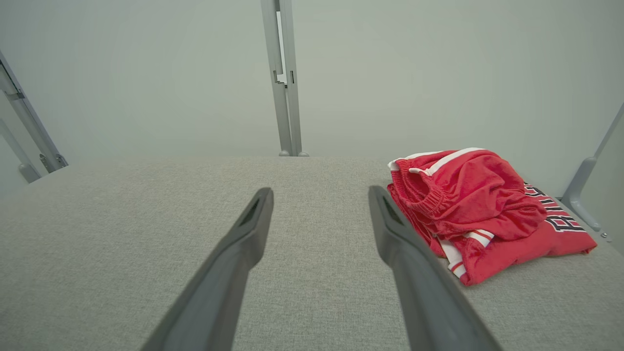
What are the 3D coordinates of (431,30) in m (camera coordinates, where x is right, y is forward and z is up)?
(0.309, 0.612, 0.372)

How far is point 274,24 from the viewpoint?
0.659m

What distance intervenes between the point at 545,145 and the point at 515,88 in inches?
8.81

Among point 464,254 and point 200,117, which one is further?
point 200,117

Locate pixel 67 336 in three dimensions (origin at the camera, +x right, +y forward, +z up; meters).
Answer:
(-0.246, 0.226, -0.163)

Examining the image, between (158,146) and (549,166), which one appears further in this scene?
(158,146)

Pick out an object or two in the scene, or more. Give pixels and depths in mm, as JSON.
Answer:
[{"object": "garment", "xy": [480, 209], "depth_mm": 274}]

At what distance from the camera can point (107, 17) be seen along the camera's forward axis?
2.277 ft

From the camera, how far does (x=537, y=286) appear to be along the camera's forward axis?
0.242m

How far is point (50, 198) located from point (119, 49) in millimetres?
553

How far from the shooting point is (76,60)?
0.773 metres

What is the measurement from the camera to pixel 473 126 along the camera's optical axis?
721mm

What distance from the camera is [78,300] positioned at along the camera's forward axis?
0.255 m

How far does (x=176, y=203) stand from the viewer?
386mm

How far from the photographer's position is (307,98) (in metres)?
0.743

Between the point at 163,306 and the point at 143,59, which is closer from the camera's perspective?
the point at 163,306

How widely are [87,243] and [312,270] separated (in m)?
0.313

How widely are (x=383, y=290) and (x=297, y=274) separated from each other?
9.3cm
